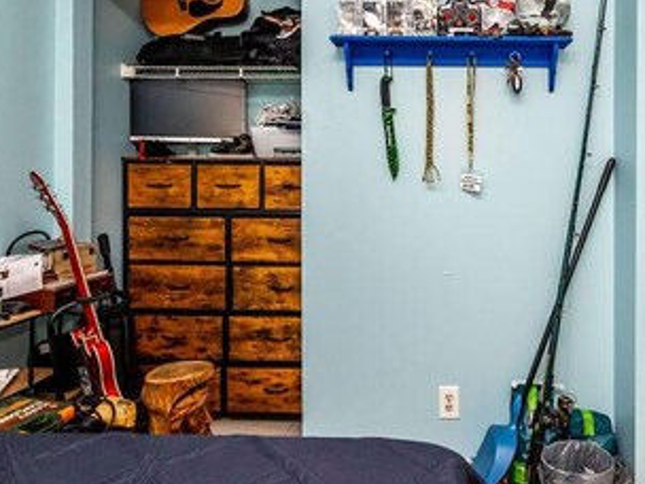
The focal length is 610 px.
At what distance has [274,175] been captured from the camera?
2913mm

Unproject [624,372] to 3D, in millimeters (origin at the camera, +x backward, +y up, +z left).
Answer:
(-2233, -495, -1150)

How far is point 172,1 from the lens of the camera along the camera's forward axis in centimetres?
321

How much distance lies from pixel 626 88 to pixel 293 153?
1489 millimetres

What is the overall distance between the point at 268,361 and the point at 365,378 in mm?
618

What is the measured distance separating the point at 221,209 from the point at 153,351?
766 millimetres

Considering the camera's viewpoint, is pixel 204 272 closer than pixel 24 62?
No

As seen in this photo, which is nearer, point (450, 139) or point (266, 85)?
point (450, 139)

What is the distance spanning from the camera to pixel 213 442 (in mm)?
1288

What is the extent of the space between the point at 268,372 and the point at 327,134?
1.19 metres

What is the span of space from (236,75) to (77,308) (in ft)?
4.44

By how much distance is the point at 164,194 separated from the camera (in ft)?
9.80

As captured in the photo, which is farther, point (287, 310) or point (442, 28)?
point (287, 310)

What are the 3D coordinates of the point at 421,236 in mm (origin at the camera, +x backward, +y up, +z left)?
(-2466, 21, -409)

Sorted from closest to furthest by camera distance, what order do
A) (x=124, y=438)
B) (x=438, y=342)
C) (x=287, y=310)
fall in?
1. (x=124, y=438)
2. (x=438, y=342)
3. (x=287, y=310)

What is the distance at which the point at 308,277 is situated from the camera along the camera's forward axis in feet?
8.22

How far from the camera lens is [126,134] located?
3.16 metres

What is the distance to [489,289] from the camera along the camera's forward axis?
8.02 ft

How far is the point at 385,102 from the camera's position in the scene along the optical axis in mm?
2398

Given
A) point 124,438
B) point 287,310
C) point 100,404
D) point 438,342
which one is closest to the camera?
point 124,438

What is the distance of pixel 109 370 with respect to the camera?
2.25m

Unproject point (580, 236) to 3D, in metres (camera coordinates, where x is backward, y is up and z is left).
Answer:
(-2.32, 0.02, -1.01)

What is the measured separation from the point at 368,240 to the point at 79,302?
1.10m
